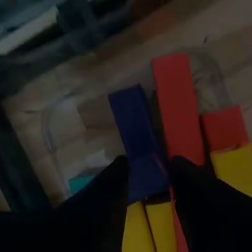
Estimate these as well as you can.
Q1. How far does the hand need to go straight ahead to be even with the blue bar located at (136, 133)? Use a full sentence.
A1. Measured along the approach axis, the fingertips are short of the blue bar located at (136, 133) by 47 millimeters.

